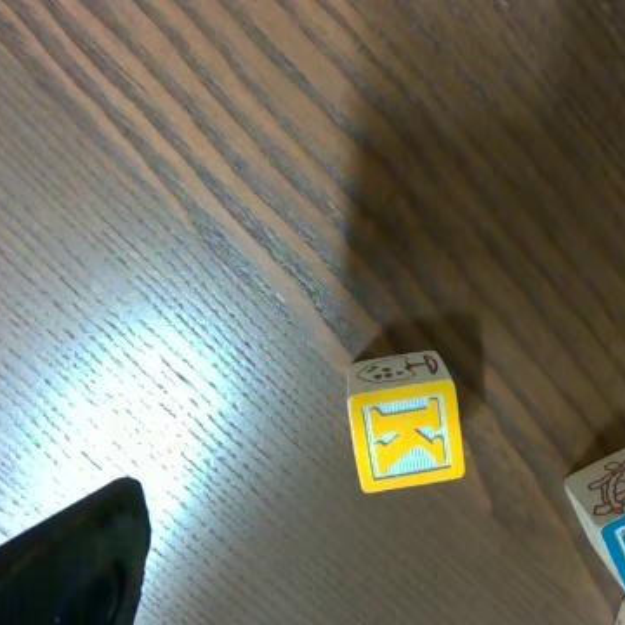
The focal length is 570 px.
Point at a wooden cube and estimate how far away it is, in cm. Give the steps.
Location: (403, 407)
Edges: (395, 357), (414, 484)
Size in pixels = √((414 − 395)² + (484 − 357)²) = 128 px
Real size ≈ 3.7 cm
Depth = focal length × real size / size in pixels = 570 × 3.7 / 128 = 16.5 cm
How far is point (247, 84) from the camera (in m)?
0.162
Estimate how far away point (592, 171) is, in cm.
17.4
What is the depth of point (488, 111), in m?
0.168
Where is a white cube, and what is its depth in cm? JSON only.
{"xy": [603, 486], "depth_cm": 18.3}
